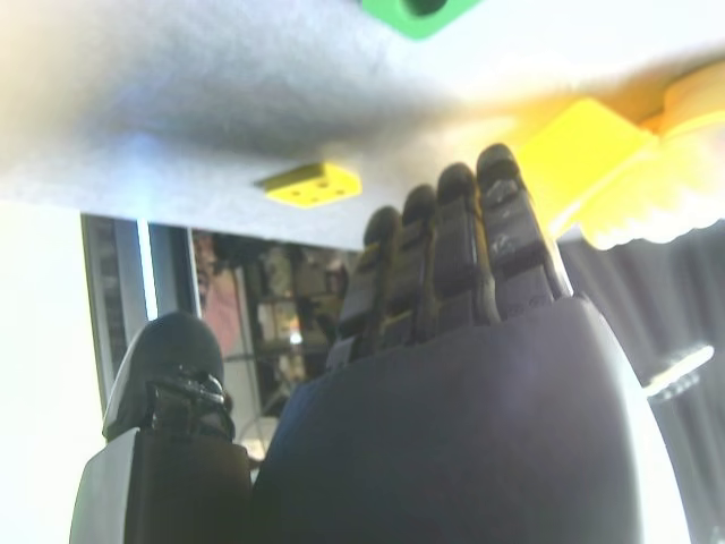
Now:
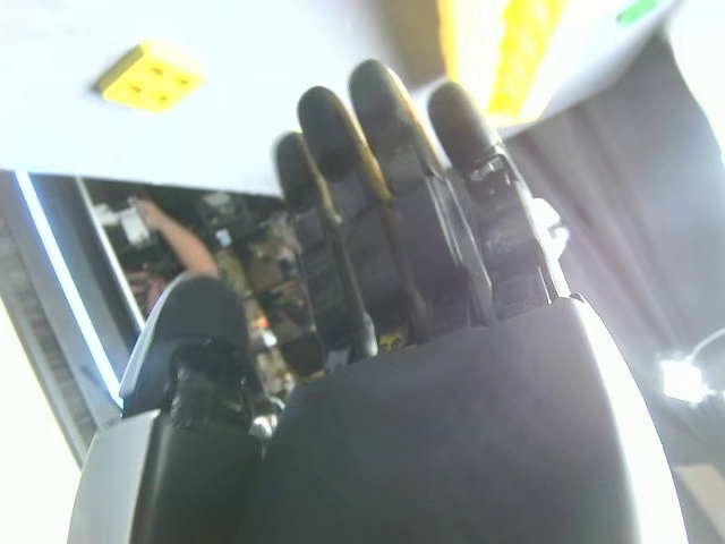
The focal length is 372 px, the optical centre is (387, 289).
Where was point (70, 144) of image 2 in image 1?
[213, 213]
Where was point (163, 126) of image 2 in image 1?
[299, 208]
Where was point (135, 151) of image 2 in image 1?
[264, 220]
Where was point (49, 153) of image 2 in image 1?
[191, 216]
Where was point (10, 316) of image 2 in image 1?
[93, 319]
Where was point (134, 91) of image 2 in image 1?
[293, 194]
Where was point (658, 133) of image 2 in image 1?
out of view
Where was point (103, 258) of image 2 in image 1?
[188, 277]
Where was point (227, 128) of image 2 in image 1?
[350, 213]
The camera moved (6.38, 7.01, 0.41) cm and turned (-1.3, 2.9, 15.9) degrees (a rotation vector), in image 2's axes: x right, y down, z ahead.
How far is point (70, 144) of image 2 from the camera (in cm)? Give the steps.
Match in image 1: (213, 213)
Lens distortion: small
Corrected for the turn = (213, 213) rotated by (1.3, -2.9, -15.9) degrees = (173, 257)
Shift in y = 257 - 144 = 113 px
Pixels from centre = 257 - 289 = -32 px
Depth = (focal length * move down - pixels from centre * move ahead) / shift = (372 * 7.01 - (-32) * 0.41) / 113 = (2607.72 - (-13.12)) / 113 = 2620.84 / 113 = 23.2 cm
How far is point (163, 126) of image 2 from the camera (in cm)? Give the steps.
Match in image 1: (299, 208)
Lens distortion: small
Corrected for the turn = (299, 208) rotated by (1.3, -2.9, -15.9) degrees = (258, 228)
Shift in y = 228 - 126 = 102 px
Pixels from centre = 228 - 289 = -61 px
Depth = (focal length * move down - pixels from centre * move ahead) / shift = (372 * 7.01 - (-61) * 0.41) / 102 = (2607.72 - (-25.01)) / 102 = 2632.73 / 102 = 25.8 cm
